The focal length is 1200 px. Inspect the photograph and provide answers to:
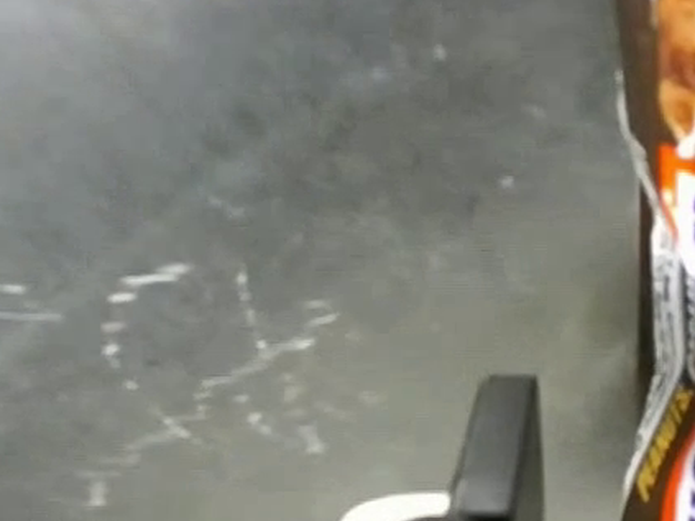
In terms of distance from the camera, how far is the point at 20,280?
18.1cm

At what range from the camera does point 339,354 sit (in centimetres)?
18.6

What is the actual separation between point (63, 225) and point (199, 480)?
0.05m

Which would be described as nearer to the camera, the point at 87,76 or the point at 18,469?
the point at 87,76

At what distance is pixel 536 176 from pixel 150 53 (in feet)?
0.17

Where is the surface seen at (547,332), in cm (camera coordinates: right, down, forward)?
(3.0, 1.1, 18.2)

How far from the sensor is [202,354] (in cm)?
18.7

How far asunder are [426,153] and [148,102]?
3.6 centimetres

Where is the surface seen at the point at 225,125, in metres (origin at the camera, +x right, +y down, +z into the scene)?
(-0.015, -0.018, 0.168)

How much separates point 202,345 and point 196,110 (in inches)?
1.47

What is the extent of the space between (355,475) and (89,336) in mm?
46

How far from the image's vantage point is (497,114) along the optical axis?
165mm

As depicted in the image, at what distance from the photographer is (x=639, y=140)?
14.8cm

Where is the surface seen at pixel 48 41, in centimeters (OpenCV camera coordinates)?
(-3.6, -2.7, 16.4)

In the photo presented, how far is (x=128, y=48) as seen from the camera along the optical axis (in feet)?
0.54

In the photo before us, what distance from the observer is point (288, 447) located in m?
0.20

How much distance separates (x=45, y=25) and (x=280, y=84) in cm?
2.9

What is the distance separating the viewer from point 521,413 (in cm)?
14.0

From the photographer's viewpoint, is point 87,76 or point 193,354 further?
point 193,354

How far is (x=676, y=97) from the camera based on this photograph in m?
0.14
